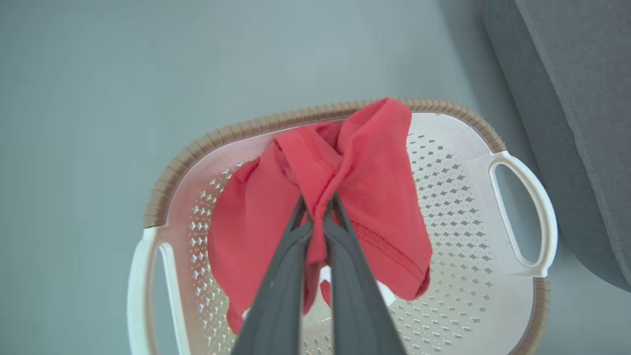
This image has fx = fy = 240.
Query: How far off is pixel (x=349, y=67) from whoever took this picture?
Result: About 364 mm.
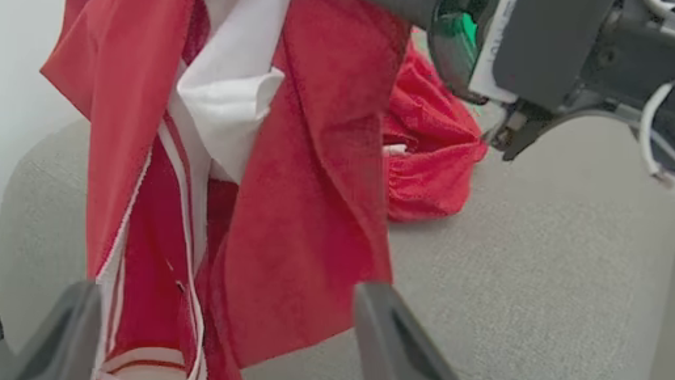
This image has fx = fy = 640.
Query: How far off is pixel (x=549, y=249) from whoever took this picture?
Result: About 514 mm.
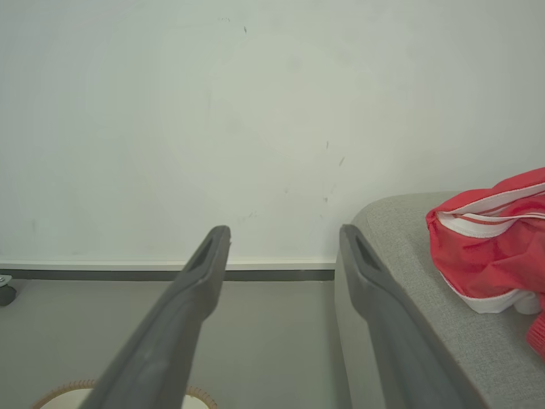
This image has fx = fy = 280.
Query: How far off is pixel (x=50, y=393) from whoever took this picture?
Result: About 386 mm.
